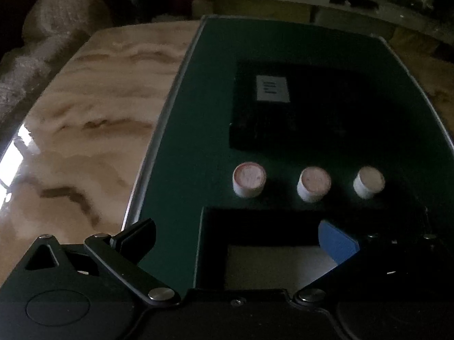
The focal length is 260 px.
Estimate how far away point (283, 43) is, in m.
0.564
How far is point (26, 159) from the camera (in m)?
0.355
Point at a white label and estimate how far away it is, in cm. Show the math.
Location: (271, 87)
Edges: (256, 87), (287, 89)
Size in pixels = √((287 - 256)² + (89 - 87)²) = 31 px
Actual size ≈ 4.7 cm
Distance = focal length · actual size / size in pixels = 260 · 4.7 / 31 = 39.4 cm
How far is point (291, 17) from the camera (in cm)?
166.3
